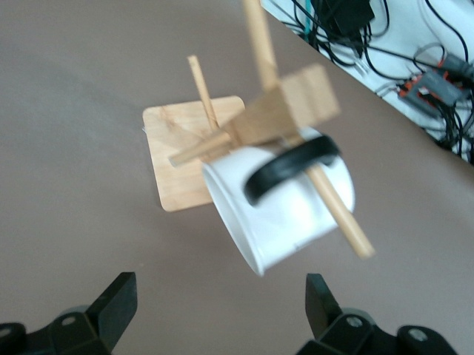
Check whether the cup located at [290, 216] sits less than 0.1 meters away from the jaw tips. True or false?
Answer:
true
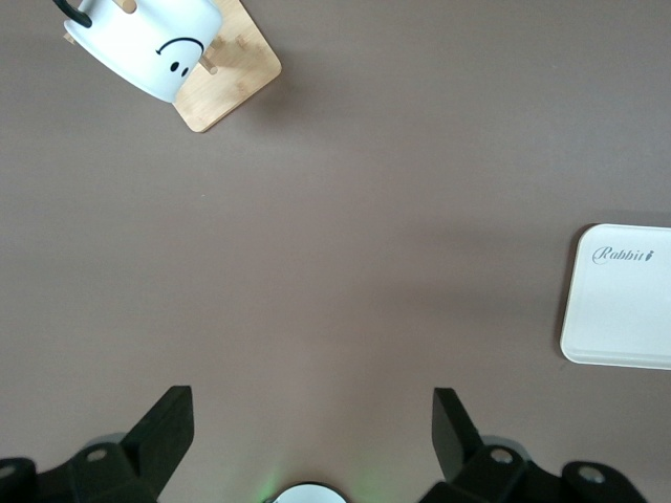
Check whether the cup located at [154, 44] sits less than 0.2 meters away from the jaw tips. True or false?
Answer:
false
